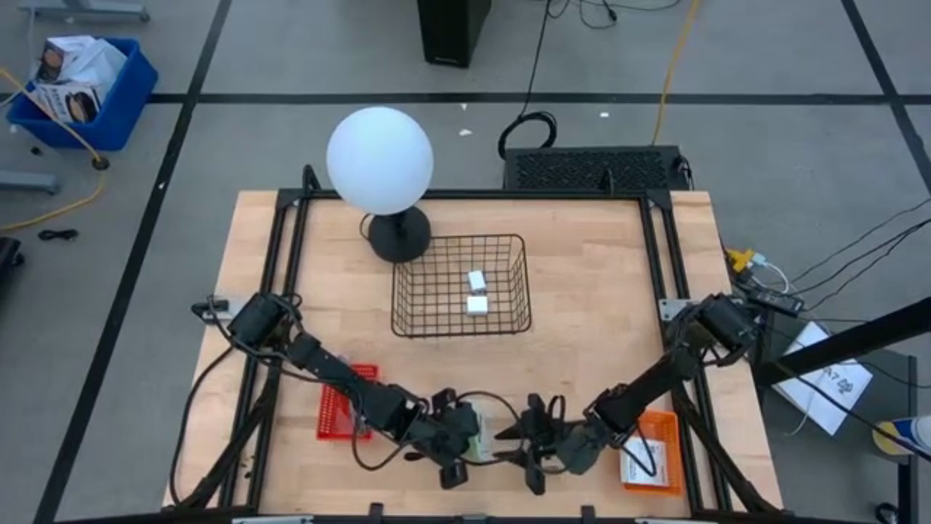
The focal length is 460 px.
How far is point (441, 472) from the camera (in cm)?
83.6
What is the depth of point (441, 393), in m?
0.922
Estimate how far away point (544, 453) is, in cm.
81.9
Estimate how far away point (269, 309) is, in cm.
68.4
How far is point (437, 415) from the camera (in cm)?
84.6
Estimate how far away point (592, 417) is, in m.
0.779
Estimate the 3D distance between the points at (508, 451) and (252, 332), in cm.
48.7
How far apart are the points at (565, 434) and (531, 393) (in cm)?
10.9
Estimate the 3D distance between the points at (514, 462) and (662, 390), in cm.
30.5
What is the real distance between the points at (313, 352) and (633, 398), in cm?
50.7
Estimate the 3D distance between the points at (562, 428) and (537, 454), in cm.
6.5
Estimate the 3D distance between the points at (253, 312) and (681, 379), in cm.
63.2
